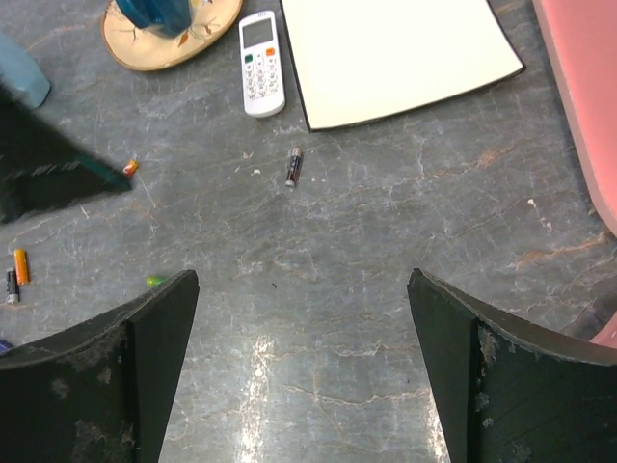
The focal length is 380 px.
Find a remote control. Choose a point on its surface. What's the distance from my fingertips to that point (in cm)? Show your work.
Where the fingertips would meet: pixel (301, 278), depth ≈ 14.9 cm
Remote control: pixel (260, 50), depth ≈ 42.9 cm
Forward = object depth − fingertip depth = 42.9 − 14.9 = 28.0 cm
Right of the fingertips ≈ -5.0 cm
Down from the fingertips ≈ -22.6 cm
Total distance = √(forward² + right² + down²) = √(28.0² + (-5.0)² + (-22.6)²) = 36.3 cm
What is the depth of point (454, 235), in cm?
33.9
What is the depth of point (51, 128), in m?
0.216
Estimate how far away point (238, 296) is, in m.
0.367
